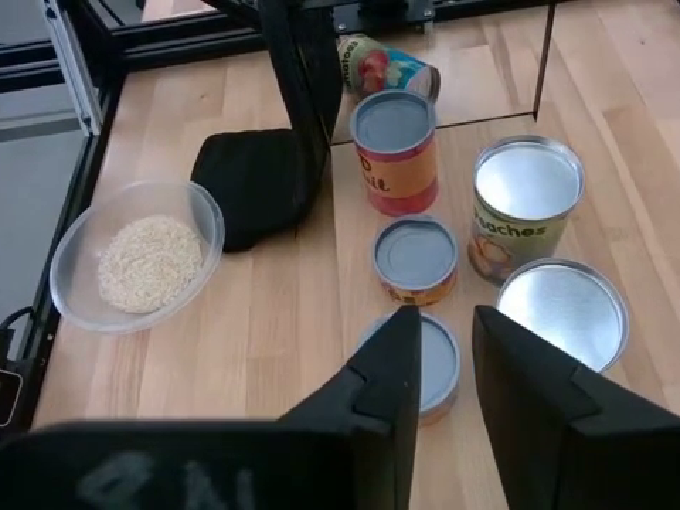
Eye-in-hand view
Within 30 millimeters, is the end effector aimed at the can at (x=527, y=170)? no
